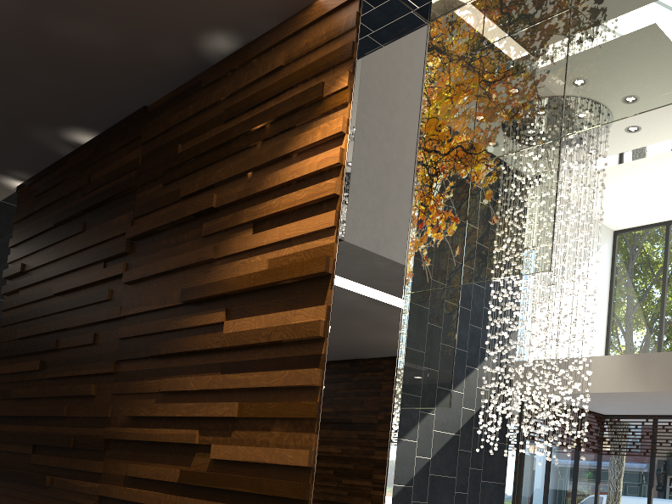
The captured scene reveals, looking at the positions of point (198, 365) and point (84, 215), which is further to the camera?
point (84, 215)

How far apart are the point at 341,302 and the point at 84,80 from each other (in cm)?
168

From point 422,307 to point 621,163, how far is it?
796 cm

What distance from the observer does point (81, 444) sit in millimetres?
3066

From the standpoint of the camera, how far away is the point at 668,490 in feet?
35.4

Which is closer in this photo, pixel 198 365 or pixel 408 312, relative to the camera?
pixel 198 365

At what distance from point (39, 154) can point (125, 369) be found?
1.54m

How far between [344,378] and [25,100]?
214 cm

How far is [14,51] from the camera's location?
9.99ft

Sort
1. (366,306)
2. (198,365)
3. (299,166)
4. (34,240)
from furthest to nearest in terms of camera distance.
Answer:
(34,240), (198,365), (299,166), (366,306)

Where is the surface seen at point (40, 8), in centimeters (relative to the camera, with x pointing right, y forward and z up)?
(-103, 277, 82)

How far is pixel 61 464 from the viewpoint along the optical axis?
317cm

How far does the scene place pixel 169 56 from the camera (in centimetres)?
298

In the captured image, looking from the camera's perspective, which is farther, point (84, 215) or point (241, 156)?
point (84, 215)

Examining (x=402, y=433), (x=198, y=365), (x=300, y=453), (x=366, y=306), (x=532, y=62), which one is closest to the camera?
(x=300, y=453)

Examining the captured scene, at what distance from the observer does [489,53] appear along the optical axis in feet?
12.2

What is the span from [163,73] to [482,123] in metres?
1.45

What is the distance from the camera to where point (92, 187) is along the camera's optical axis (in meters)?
3.61

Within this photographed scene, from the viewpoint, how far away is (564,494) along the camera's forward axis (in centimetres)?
1094

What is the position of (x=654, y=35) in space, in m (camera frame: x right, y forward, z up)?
(1.21, 3.09, 0.80)

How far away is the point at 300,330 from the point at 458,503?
25.6 ft

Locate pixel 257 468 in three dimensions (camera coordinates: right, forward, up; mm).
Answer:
(-241, 2169, -656)

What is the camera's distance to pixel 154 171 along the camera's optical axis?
10.2ft
